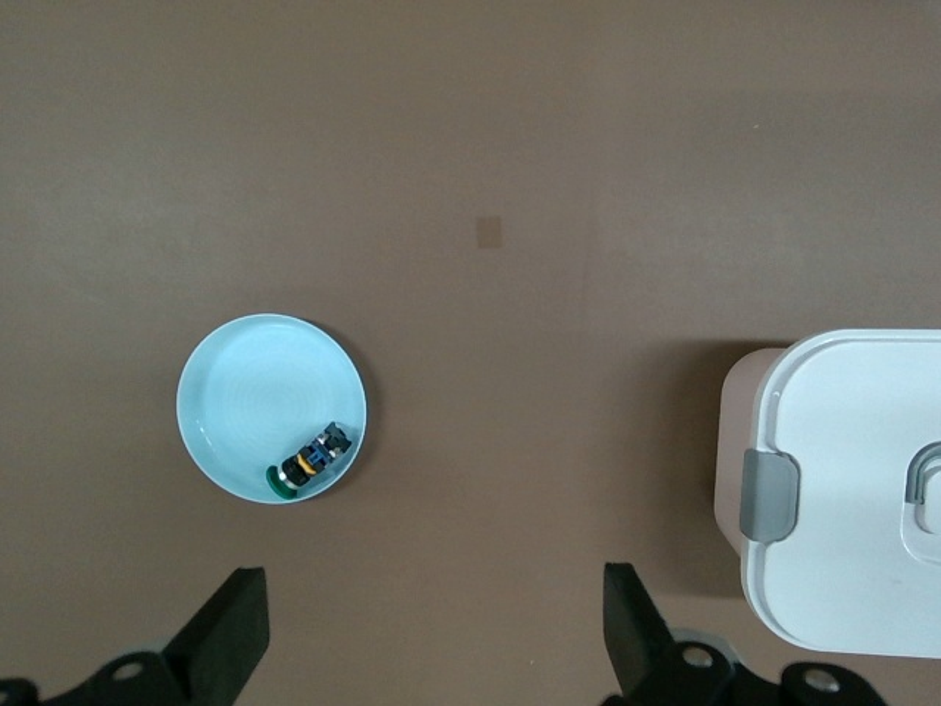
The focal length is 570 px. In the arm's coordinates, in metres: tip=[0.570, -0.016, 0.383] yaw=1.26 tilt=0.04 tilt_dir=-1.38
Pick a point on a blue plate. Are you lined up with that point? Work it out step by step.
Blue plate: at (266, 381)
Going straight down, the gripper lands at: (480, 379)
Gap right in the image ≈ -0.212 m
Gap up in the image ≈ 0.000 m
Image right, in the arm's axes = (cos(yaw), sin(yaw)) = (cos(1.26), sin(1.26)) = (0.306, 0.952)
Image up, in the arm's axes = (-sin(yaw), cos(yaw)) = (-0.952, 0.306)
Move = gap right × image right + gap up × image up = -0.212 × (0.306, 0.952) + 0.000 × (-0.952, 0.306) = (-0.065, -0.202) m
New position = tip + move = (0.570, -0.016) + (-0.065, -0.202) = (0.505, -0.218) m
Length of the move = √((-0.065)² + (-0.202)²) = 0.212 m
Lined up (within 0.02 m)? 0.212 ≥ 0.02, so no
